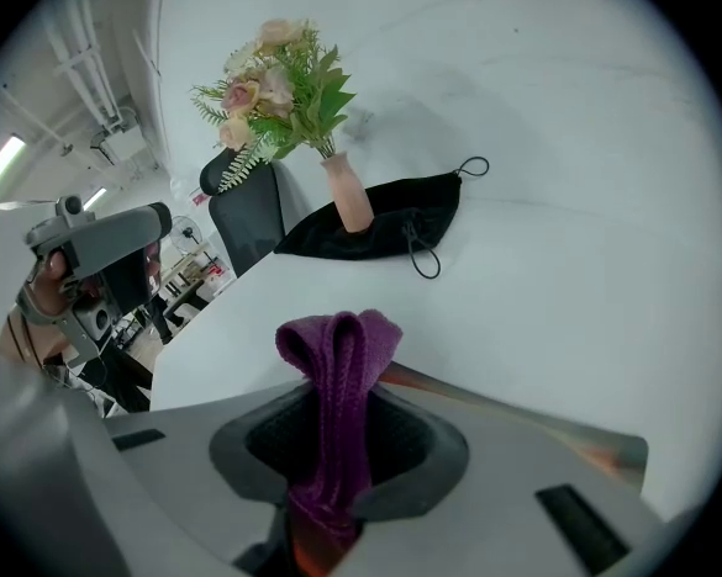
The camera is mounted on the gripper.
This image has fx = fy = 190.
estimated 3D distance, point (405, 141) to point (263, 123): 0.249m
estimated depth of point (349, 297): 0.207m
front-most of point (330, 409), point (412, 137): point (330, 409)
more distant of point (263, 123) / point (405, 141): point (405, 141)
